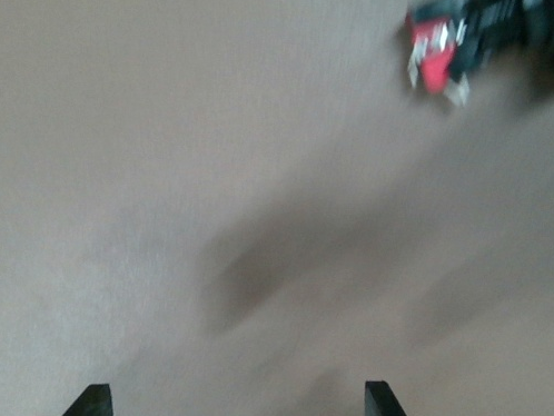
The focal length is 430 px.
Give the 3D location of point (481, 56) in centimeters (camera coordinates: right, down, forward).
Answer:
(6.6, -4.9, 14.3)

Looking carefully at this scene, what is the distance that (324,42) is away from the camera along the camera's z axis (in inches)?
6.45

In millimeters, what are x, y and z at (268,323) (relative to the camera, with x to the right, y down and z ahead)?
(-4, 50, 184)

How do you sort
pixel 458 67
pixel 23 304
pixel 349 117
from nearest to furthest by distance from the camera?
pixel 458 67, pixel 349 117, pixel 23 304

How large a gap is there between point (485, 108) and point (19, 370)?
23.6 centimetres

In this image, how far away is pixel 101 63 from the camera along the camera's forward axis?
0.571 feet

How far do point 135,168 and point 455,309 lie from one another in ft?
0.474

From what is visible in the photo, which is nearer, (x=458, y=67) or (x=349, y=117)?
(x=458, y=67)

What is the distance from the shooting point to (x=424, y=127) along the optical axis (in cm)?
16.5

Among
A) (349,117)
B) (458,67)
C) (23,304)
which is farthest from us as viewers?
(23,304)

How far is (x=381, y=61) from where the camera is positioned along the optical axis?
0.163 metres

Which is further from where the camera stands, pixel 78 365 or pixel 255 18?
pixel 78 365

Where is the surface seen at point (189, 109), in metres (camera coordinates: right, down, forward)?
(-0.035, -0.039, 0.173)

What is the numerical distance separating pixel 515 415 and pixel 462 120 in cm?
12.6

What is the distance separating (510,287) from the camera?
0.171 m

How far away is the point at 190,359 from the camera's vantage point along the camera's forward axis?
19.1 centimetres

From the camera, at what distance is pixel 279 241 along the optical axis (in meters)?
0.178

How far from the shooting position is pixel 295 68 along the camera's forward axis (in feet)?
0.546

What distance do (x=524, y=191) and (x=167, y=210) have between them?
0.463 feet

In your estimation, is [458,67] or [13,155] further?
[13,155]

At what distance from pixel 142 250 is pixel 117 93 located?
0.066 meters

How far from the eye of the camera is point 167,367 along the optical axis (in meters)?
0.193

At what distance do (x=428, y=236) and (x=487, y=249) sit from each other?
2.3 cm
